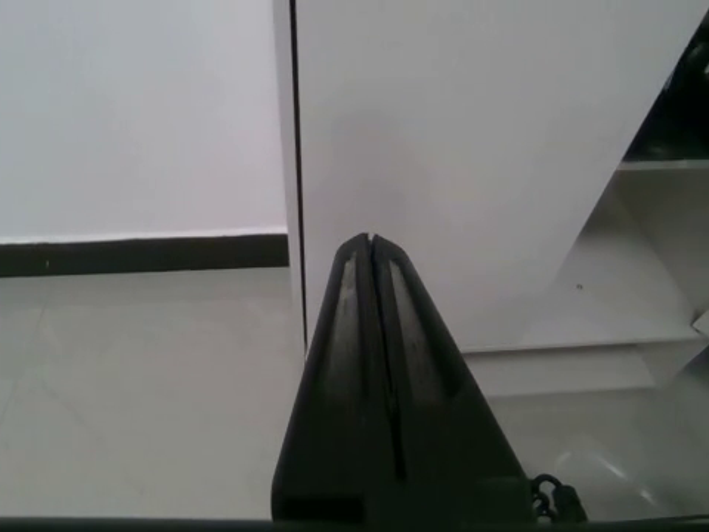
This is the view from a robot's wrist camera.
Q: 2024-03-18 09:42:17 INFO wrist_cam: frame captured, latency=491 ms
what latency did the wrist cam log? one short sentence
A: The logged latency was 491 ms.
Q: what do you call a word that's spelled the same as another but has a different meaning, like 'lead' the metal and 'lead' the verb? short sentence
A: It's called a homograph.
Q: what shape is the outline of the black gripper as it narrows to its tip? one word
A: Triangular
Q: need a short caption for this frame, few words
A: Closed black gripper facing white furniture
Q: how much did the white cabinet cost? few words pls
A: Can't tell from the photo.
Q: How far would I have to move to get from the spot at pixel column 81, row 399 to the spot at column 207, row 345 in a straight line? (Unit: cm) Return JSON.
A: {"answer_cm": 19}
